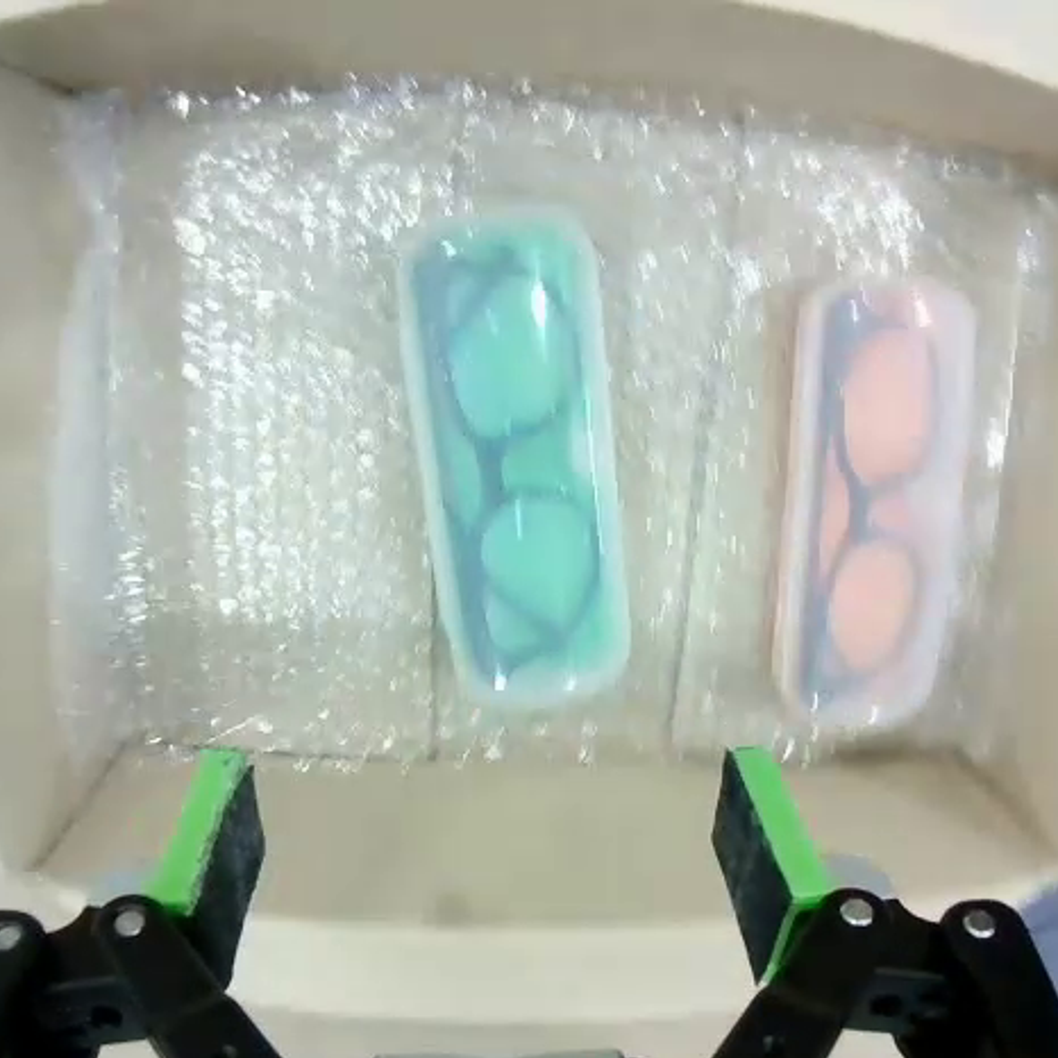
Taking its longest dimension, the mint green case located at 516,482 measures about 16.9cm.
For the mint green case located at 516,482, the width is 6.3cm.
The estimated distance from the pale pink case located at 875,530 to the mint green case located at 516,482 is 12.3cm.
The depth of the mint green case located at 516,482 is 25.7cm.
